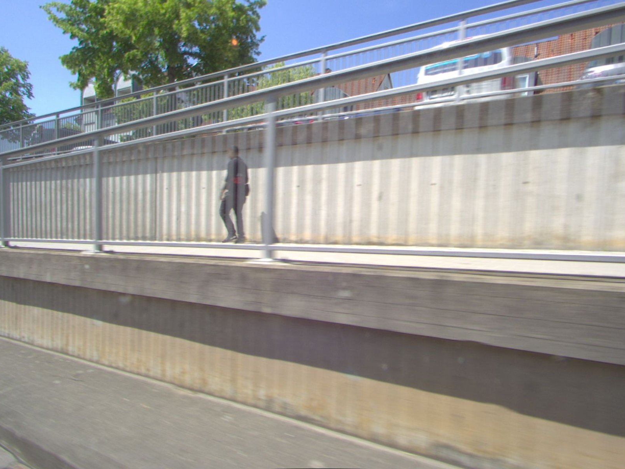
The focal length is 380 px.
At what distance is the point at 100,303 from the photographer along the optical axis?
165 inches

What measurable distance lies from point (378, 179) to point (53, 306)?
4.86m

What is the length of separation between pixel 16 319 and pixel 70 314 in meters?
1.49

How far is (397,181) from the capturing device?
6.11 m

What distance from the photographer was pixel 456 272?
2507mm

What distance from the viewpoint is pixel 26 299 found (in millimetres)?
5095

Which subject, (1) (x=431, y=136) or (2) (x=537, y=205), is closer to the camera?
(1) (x=431, y=136)

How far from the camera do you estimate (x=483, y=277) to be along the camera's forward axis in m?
2.27

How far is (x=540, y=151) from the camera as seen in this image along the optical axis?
506 centimetres

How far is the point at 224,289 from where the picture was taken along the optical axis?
304cm

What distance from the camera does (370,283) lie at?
93.9 inches

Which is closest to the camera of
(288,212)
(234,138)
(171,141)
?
(288,212)

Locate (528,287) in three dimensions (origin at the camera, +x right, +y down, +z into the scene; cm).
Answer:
(110, 26, 193)

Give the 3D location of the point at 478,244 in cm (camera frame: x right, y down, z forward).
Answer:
(240, 14, 550)

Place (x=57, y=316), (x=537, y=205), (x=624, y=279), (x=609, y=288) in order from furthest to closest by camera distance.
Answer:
1. (x=537, y=205)
2. (x=57, y=316)
3. (x=624, y=279)
4. (x=609, y=288)

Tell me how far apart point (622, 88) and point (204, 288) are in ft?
9.62

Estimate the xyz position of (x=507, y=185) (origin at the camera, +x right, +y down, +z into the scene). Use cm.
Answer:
(271, -65, 530)

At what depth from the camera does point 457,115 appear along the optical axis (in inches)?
89.3

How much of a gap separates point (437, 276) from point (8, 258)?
5.63 m

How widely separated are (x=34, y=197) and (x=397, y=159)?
5201mm

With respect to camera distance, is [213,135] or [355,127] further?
[213,135]

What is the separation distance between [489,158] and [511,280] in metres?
3.79

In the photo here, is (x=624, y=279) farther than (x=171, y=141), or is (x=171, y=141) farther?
(x=171, y=141)
